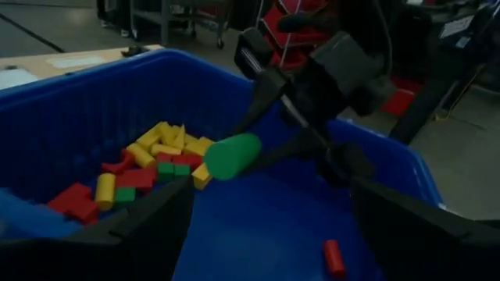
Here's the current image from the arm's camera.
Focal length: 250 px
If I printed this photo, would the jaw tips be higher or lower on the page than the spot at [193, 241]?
In the photo, the jaw tips appear higher than the spot at [193, 241].
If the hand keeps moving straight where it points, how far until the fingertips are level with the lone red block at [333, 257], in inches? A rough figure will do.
Approximately 10 inches.
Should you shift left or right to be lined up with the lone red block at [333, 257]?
Right.
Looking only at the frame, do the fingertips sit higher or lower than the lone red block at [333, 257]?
The fingertips are higher in the frame.
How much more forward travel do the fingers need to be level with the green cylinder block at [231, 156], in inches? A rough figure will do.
Approximately 4 inches.
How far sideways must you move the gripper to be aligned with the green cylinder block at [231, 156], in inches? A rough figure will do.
1 inch to the left.
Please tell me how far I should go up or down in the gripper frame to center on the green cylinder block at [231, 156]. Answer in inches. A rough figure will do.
Shift 1 inch down.
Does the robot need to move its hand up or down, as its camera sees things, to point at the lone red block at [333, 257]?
Down.
